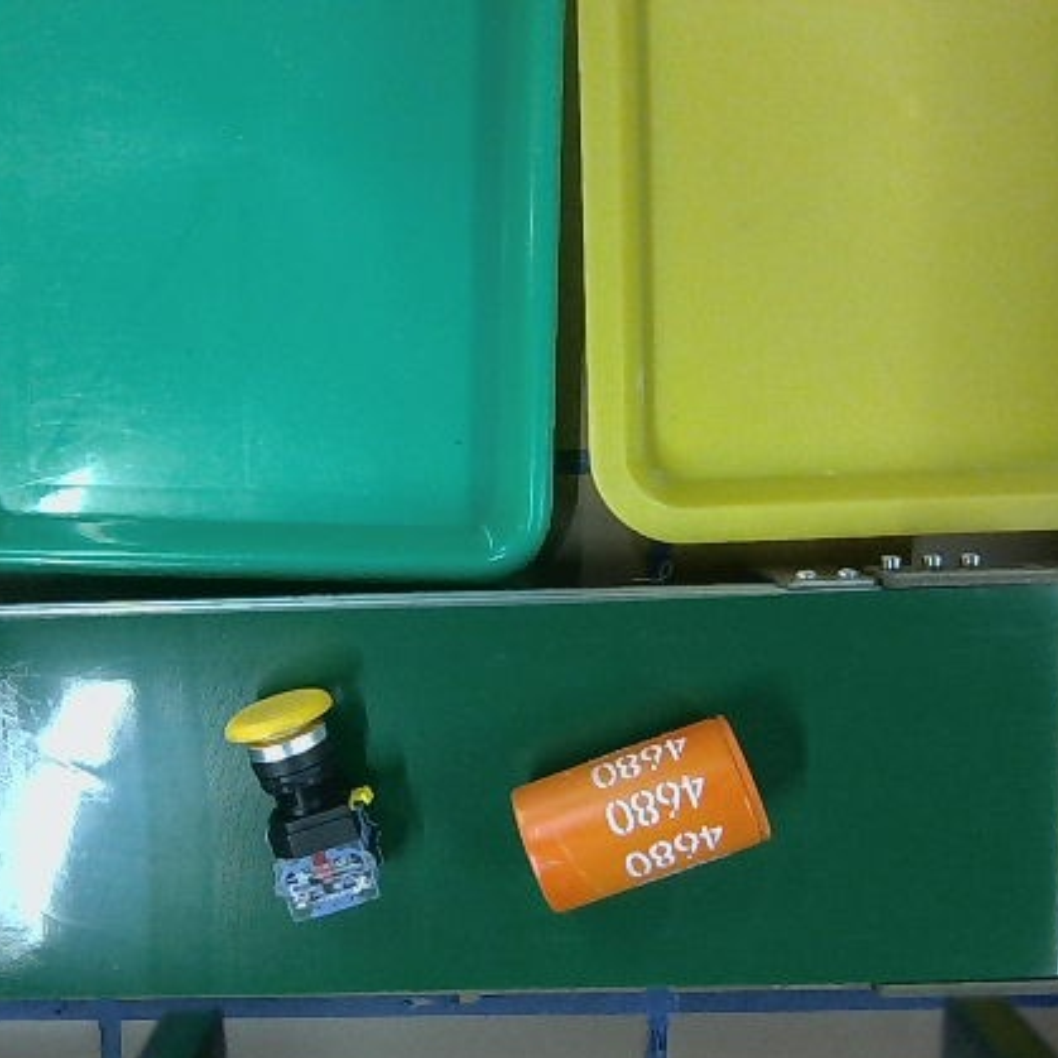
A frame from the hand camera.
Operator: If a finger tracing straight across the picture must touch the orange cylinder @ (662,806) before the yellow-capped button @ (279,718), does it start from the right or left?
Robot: right
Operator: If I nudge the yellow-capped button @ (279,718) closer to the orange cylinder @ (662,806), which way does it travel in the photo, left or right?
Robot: right
